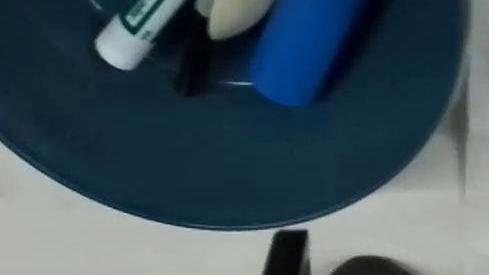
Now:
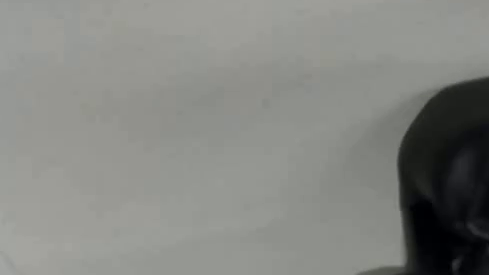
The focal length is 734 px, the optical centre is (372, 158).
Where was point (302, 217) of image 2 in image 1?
out of view
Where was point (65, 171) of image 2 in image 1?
out of view
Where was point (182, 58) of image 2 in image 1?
[238, 239]
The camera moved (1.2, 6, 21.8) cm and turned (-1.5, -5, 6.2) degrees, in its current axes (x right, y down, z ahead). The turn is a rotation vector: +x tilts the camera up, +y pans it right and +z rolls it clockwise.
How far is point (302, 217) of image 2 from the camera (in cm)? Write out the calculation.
In image 1: out of view, so can't triangulate
Estimated depth ≈ 20.2 cm
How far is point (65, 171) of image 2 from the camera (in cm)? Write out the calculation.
In image 1: out of view, so can't triangulate
Estimated depth ≈ 19.4 cm
